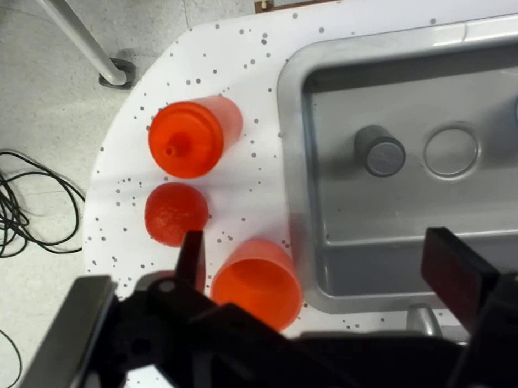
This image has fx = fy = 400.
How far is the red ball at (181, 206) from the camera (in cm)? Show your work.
Physical size ≈ 4.3 cm
Edges: (147, 232), (200, 193)
Apparent size = √((200 − 147)² + (232 − 193)²) = 66 px
Distance from the camera = focal length × physical size / apparent size = 400 × 4.3 / 66 = 26.1 cm
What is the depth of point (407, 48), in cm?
23.5
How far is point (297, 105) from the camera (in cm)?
25.3
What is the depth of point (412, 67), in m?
0.302
